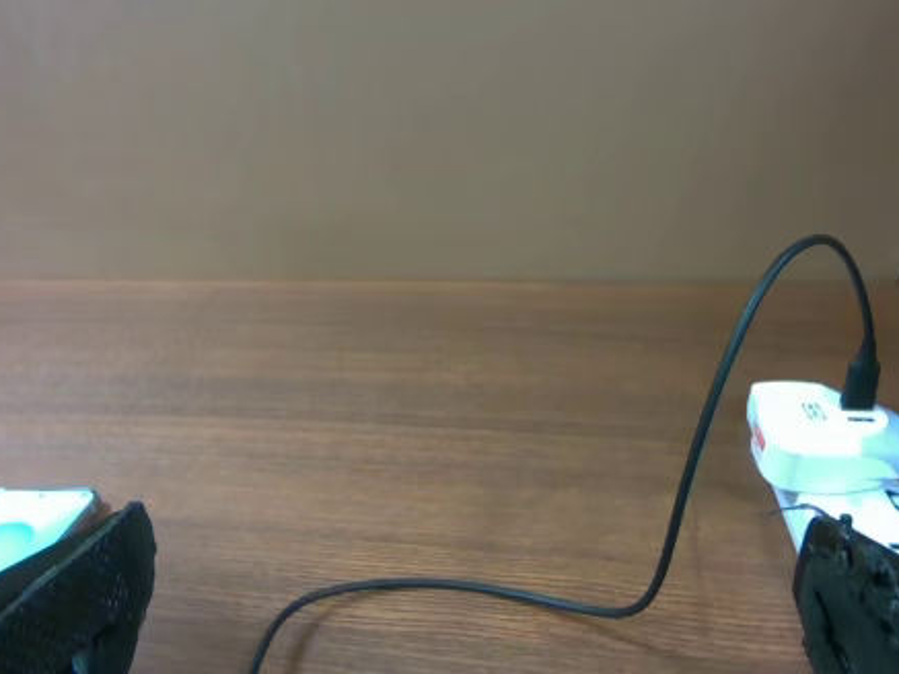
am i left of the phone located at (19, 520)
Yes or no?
no
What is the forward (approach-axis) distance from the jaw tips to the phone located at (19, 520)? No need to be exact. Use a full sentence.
Projected onto the approach axis, the distance from the fingertips to the phone located at (19, 520) comes to 0.20 meters.
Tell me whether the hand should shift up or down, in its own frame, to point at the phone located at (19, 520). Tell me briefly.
Move down.
